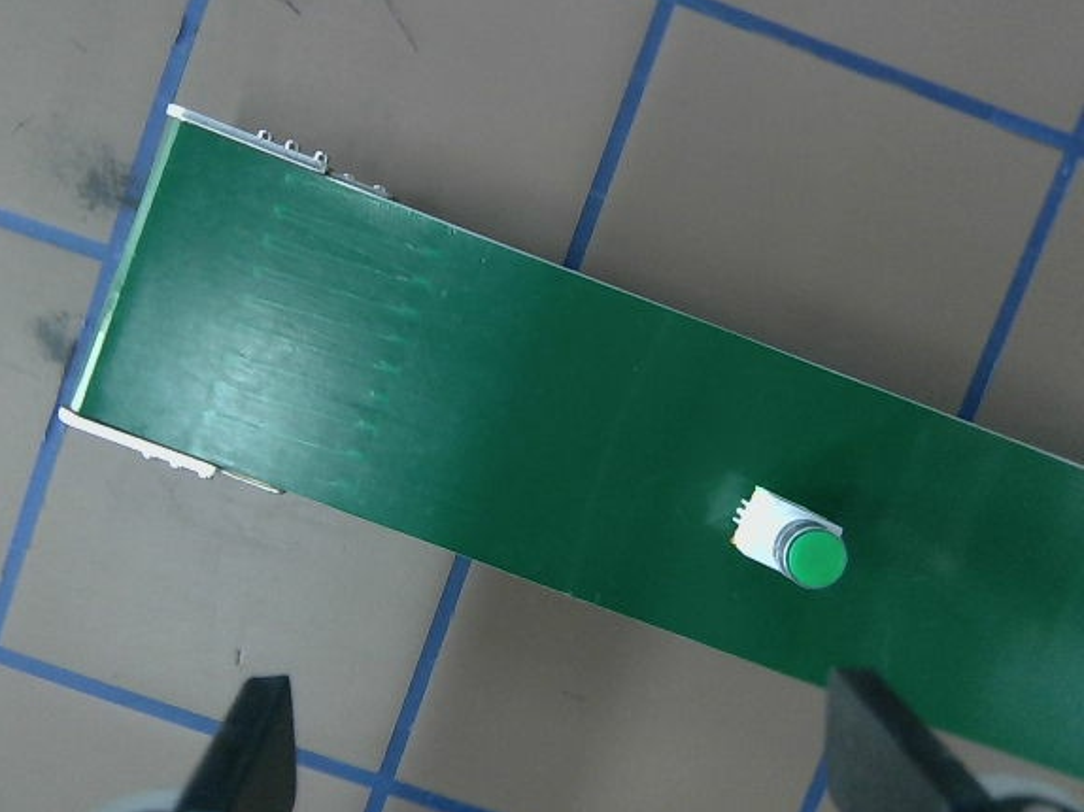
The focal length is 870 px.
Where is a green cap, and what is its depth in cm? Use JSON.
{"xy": [816, 558], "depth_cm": 37.4}
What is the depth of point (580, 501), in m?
0.431
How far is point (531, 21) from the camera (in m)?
0.484
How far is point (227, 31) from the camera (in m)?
0.482
